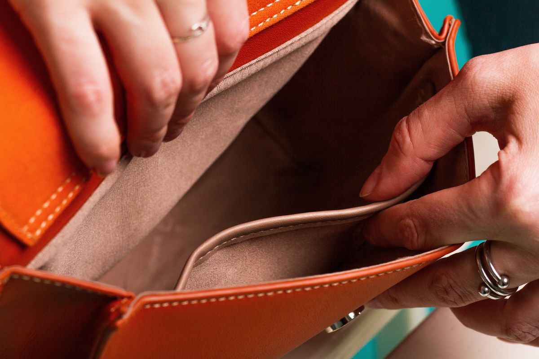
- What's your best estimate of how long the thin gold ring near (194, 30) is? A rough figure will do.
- 15 mm
